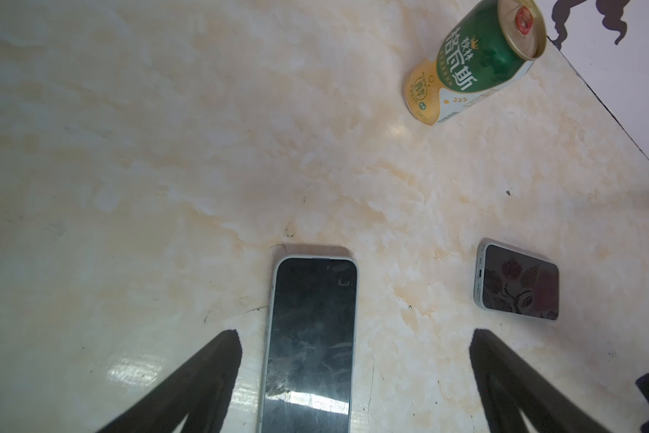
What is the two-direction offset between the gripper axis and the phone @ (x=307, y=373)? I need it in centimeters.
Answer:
The gripper should go 3.7 centimeters left and 11.5 centimeters down.
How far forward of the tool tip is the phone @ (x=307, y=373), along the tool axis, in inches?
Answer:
Roughly 2.3 inches ahead of the tips.
